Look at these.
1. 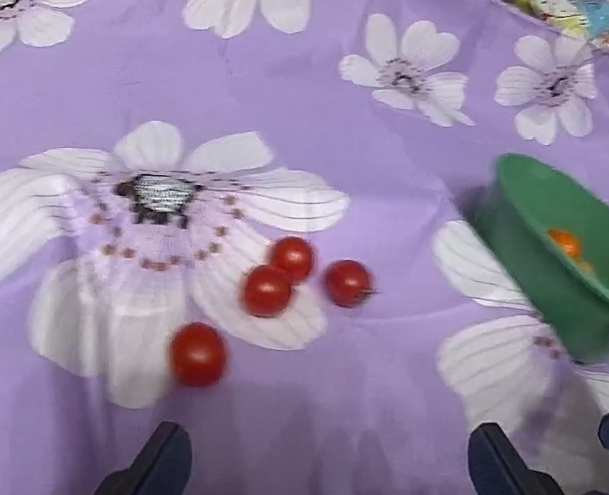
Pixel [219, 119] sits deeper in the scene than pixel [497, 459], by 11.5 inches.
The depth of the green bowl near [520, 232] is 10.8 inches.
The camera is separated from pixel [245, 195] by 10.4 inches.
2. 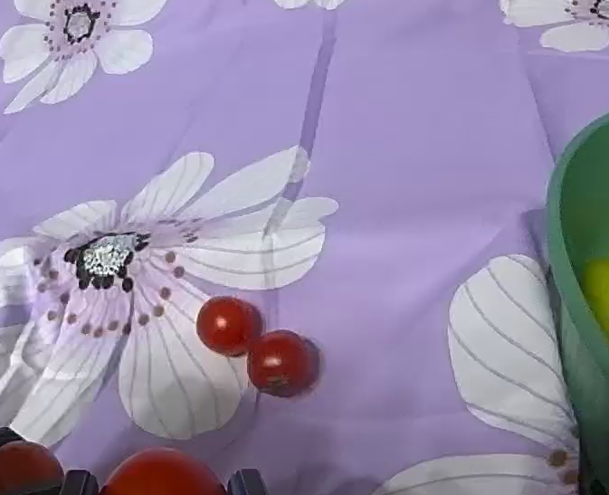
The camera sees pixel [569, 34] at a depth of 17.2 inches.
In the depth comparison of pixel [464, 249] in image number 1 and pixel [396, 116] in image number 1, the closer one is pixel [464, 249] in image number 1.
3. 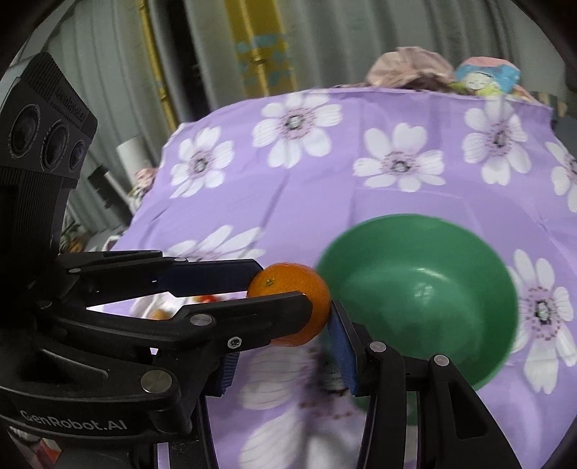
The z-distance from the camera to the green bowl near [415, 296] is 9.2 inches.
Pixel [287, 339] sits 3.9 inches from the camera.
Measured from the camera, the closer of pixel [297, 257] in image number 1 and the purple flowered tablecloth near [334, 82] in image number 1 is pixel [297, 257] in image number 1.
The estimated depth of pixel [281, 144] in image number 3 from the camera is 22.0 inches.
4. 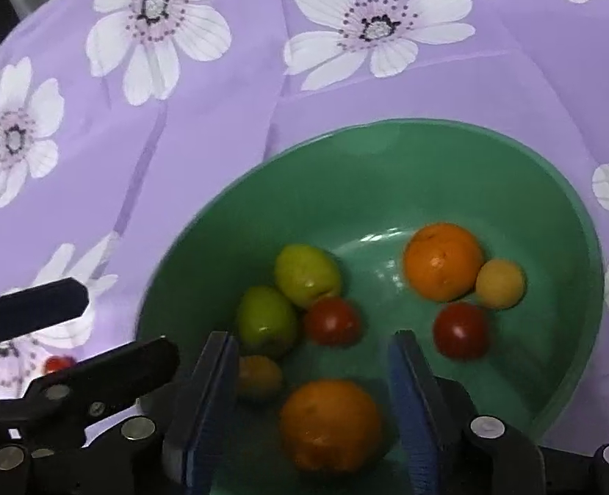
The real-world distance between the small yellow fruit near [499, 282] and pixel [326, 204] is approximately 4.4 inches.
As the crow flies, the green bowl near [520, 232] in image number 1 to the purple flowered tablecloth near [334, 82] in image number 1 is 14.4 inches.
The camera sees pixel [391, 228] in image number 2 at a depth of 10.3 inches.
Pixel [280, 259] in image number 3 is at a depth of 12.4 inches.
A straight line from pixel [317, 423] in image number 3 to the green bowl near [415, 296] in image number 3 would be 7.1 inches long.
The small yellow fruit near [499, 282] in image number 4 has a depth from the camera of 8.3 inches.
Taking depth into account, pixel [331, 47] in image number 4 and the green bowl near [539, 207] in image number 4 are 16.2 inches apart.
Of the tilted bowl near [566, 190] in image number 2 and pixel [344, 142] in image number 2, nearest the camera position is the tilted bowl near [566, 190] in image number 2.
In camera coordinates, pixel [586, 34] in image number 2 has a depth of 17.0 inches.
